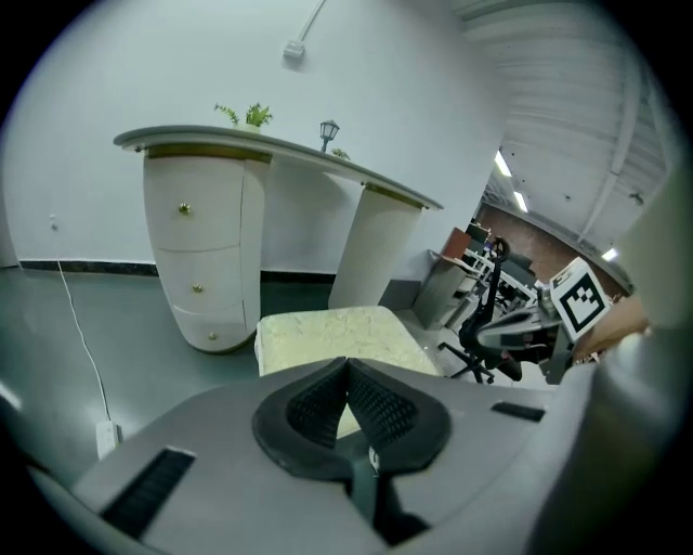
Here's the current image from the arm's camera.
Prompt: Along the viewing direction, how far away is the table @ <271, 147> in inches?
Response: 10.9in

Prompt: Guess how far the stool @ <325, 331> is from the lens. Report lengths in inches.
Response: 13.4in

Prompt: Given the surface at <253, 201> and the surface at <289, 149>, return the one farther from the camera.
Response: the surface at <253, 201>

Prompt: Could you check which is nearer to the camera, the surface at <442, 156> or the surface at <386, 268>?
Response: the surface at <386, 268>

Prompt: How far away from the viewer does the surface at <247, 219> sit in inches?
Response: 16.5in

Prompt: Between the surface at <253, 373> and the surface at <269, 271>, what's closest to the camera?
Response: the surface at <253, 373>

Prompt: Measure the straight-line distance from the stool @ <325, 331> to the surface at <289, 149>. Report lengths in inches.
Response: 16.2in

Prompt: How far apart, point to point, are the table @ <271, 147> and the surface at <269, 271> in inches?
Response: 34.1in

